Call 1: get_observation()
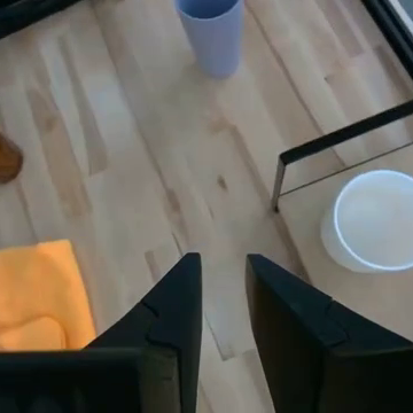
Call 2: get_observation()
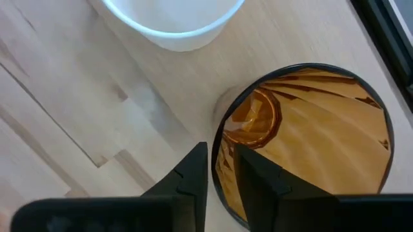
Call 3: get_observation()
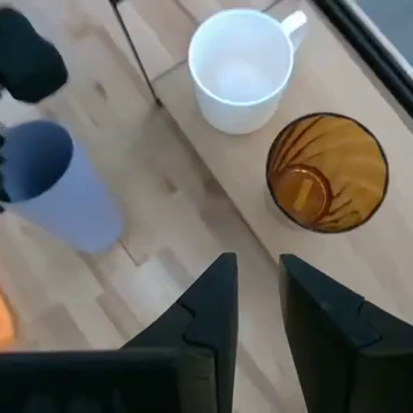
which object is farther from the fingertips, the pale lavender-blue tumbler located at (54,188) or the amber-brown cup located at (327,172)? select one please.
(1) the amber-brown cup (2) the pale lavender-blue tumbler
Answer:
1
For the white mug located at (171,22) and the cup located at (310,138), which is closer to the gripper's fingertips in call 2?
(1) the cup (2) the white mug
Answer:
1
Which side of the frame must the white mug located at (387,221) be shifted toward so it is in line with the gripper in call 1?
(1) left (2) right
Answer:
1
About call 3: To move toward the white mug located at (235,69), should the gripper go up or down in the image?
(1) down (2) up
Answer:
2
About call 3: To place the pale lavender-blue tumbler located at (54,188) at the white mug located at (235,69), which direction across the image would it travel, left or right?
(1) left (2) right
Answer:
2
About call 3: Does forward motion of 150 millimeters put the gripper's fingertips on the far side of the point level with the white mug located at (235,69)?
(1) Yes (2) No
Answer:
2
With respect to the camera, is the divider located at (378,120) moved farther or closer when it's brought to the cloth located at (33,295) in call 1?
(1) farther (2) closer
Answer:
1
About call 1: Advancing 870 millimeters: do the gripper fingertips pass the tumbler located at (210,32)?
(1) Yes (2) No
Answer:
1
